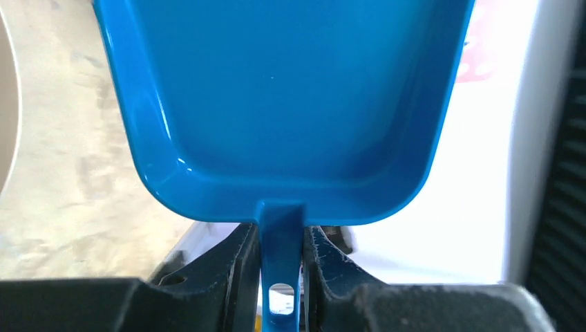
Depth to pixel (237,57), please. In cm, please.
11.9 cm.
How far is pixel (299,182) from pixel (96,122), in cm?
49.9 cm.
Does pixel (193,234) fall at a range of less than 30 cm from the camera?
No.
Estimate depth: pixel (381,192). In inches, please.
5.2 in.
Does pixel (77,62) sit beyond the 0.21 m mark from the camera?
Yes.
